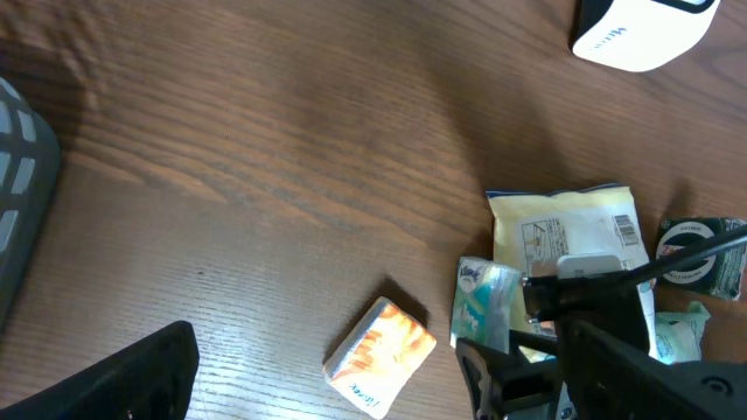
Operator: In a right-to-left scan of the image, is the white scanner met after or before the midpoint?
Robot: before
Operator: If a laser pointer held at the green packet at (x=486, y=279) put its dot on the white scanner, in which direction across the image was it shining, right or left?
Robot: right
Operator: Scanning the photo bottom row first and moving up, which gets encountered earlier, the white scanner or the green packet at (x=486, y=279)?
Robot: the green packet
